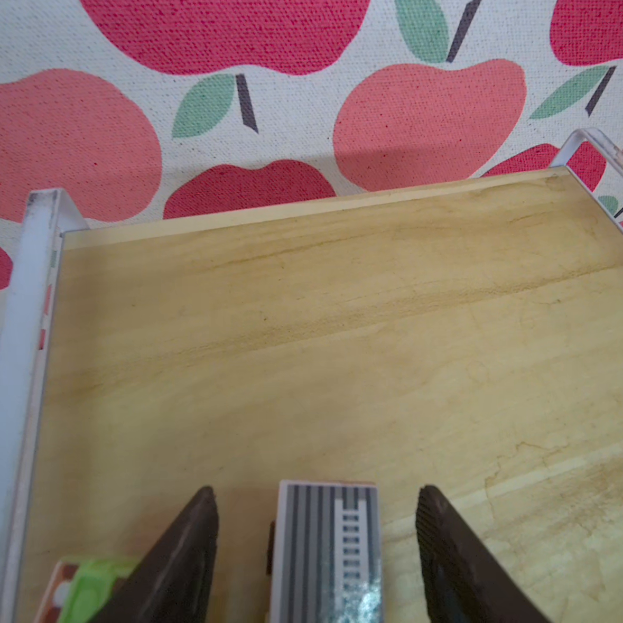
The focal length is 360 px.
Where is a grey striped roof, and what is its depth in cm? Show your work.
Location: (331, 544)
Edge pixels: (273, 551), (380, 551)
Apparent size = 380 − 273 = 107 px
Physical size ≈ 2.4 cm
Depth = focal length × physical size ÷ apparent size = 360 × 2.4 ÷ 107 = 8.1 cm
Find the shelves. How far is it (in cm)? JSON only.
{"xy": [369, 318], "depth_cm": 15.6}
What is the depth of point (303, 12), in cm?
23.9
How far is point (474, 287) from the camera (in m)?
0.169
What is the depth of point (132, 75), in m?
0.248
